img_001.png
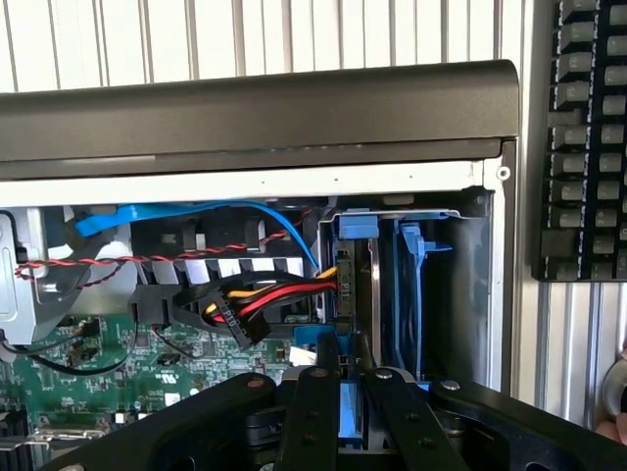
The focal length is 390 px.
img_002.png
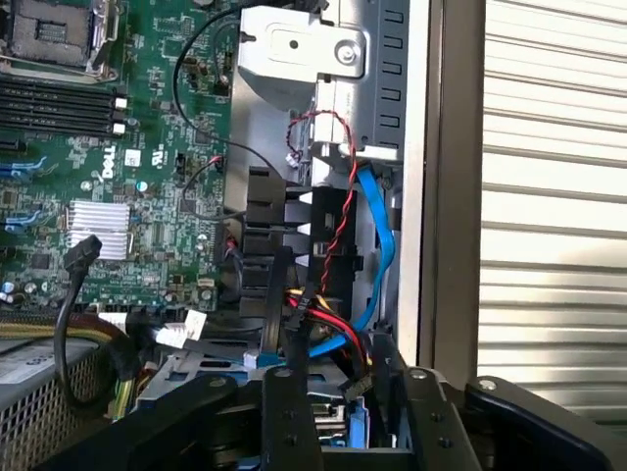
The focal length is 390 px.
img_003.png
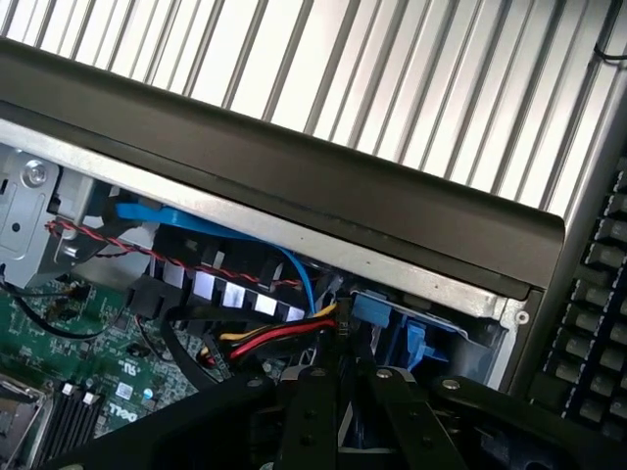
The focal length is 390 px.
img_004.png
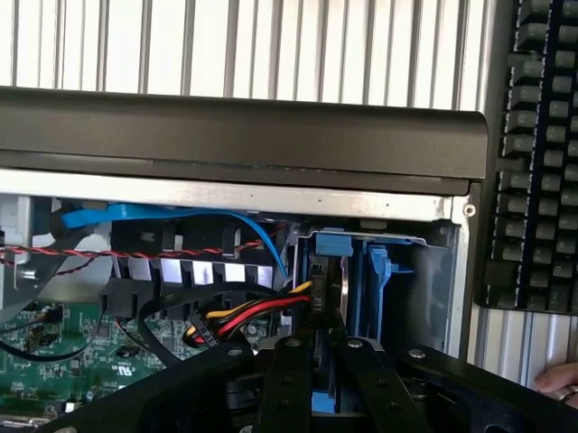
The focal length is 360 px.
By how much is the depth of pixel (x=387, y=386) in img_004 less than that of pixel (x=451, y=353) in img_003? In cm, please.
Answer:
11.7
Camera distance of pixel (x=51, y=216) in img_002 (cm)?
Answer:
30.3
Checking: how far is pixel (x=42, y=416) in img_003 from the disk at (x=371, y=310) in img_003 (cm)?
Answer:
33.5
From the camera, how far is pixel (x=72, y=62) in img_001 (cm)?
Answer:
32.9
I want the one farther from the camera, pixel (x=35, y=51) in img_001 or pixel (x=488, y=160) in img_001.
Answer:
pixel (x=35, y=51) in img_001
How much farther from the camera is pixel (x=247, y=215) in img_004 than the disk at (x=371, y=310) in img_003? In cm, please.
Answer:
2.9
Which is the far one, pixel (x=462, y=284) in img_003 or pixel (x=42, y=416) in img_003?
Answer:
pixel (x=42, y=416) in img_003
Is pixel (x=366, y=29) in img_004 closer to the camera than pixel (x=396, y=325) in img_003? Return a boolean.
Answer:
false
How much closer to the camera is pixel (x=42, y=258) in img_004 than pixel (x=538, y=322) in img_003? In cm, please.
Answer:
13.3
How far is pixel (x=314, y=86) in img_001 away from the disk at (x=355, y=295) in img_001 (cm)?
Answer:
8.8
